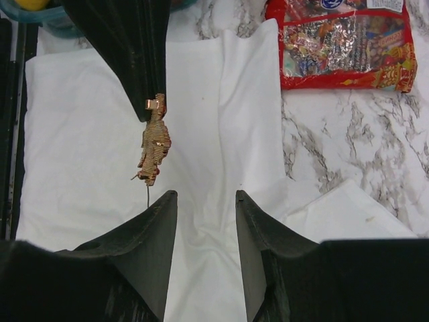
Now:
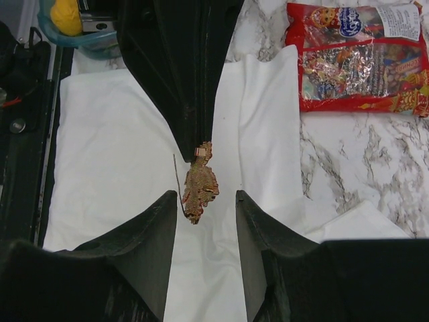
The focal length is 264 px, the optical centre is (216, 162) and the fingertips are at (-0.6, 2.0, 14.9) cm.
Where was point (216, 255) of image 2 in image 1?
[198, 240]
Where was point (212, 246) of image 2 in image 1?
[193, 231]
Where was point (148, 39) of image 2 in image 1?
out of view
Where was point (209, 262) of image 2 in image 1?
[190, 247]
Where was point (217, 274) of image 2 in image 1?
[199, 259]
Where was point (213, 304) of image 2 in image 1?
[196, 290]
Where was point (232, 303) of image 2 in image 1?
[215, 288]
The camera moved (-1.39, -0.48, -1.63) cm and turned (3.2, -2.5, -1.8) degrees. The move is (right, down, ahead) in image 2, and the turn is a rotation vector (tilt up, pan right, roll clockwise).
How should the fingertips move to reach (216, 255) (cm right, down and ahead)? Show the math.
Match in image 1: (198, 240)
Lens distortion: small
Without the rotation = (198, 240) rotated by (-3.2, 2.5, 1.8) degrees = (207, 256)
Parallax in x = 207 - 216 = -9 px, too small to triangulate
Estimated depth ≈ 37.4 cm
Right of the camera ≈ 0.1 cm
Down from the camera ≈ 13.3 cm
Offset = (right, down, depth) - fingertips = (0.1, 13.3, 37.4) - (-0.6, 2.0, 14.9) = (0.7, 11.3, 22.5) cm
Between the fingers? no
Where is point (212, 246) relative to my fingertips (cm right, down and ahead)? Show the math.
Match in image 1: (193, 231)
Lens distortion: small
Without the rotation = (193, 231) rotated by (-3.2, 2.5, 1.8) degrees = (202, 246)
Parallax in x = 202 - 212 = -10 px
Pixels from centre = 202 - 216 = -14 px
Depth = (focal length × move right - pixels from centre × move ahead) / parallax = (264 × (-1.39) - (-14) × (-1.63)) / (-10) = (-366.96 - 22.82) / (-10) = -389.78 / (-10) = 39.0 cm
Right of the camera = (x - centre x) × depth / focal length = (212 - 216) × 39.0 / 264 = -0.6 cm
Down from the camera = (y - centre y) × depth / focal length = (246 - 162) × 39.0 / 264 = 12.4 cm
Offset = (right, down, depth) - fingertips = (-0.6, 12.4, 39.0) - (-0.6, 2.0, 14.9) = (0.0, 10.4, 24.1) cm
Between the fingers? no
